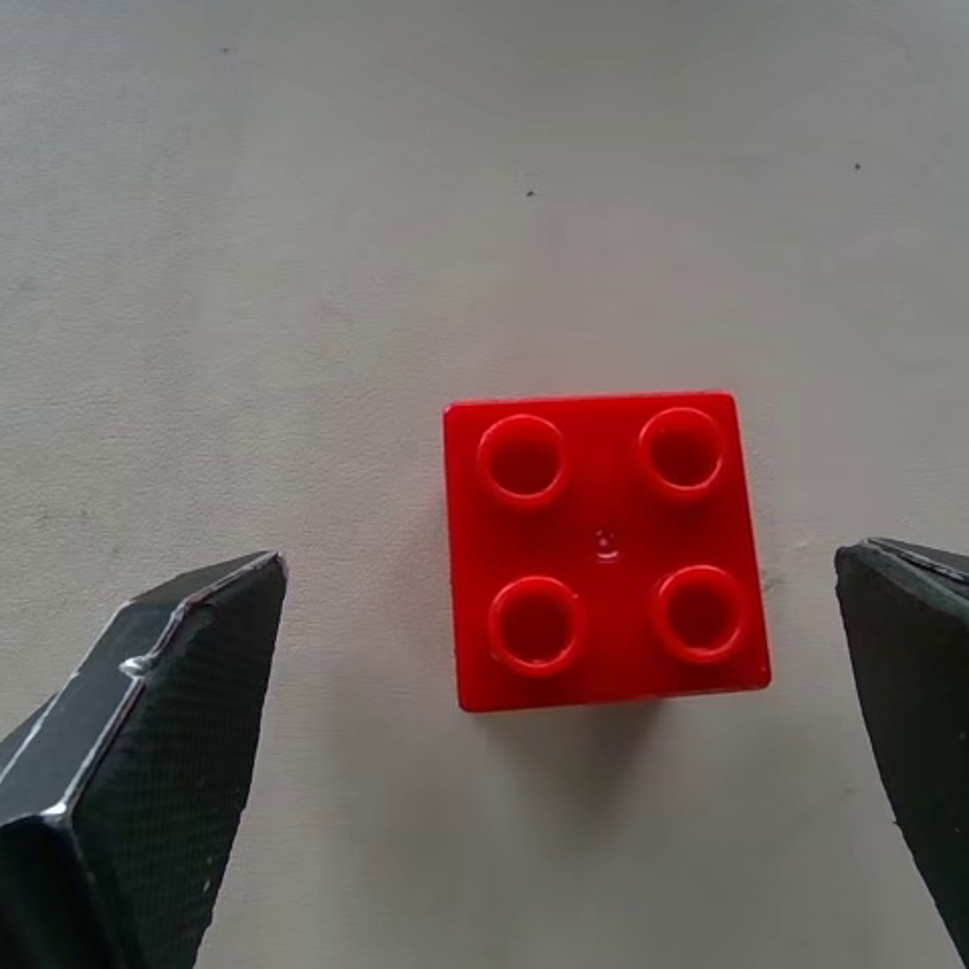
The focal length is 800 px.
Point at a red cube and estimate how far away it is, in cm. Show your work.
Pixel: (604, 576)
Opposite edges: (450, 558), (752, 537)
Apparent size = √((752 − 450)² + (558 − 537)²) = 303 px
True size ≈ 3.6 cm
Depth = focal length × true size / apparent size = 800 × 3.6 / 303 = 9.5 cm
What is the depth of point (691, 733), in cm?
11.2
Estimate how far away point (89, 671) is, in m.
0.073
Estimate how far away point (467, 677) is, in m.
0.090
